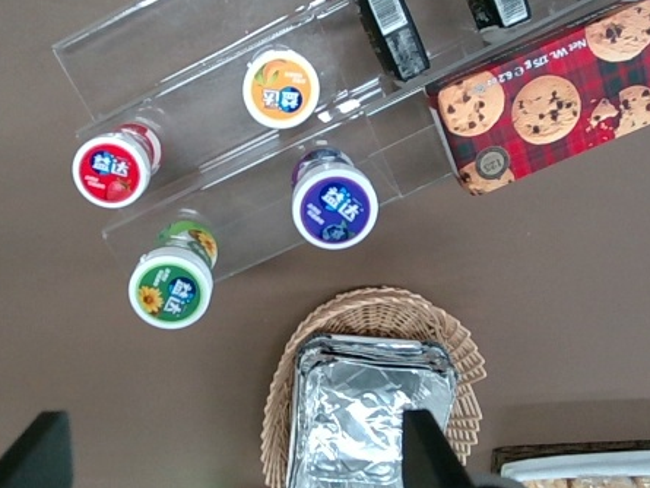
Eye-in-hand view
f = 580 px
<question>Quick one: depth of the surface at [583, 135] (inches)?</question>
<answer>~17.0 in</answer>
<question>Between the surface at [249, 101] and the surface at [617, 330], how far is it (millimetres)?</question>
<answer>~500 mm</answer>
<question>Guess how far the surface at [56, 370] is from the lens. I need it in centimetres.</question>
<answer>~62.6 cm</answer>
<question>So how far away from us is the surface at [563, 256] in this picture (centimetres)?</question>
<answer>~63.3 cm</answer>
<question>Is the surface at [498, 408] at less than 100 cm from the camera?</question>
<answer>yes</answer>
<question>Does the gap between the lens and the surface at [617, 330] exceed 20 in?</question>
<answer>yes</answer>
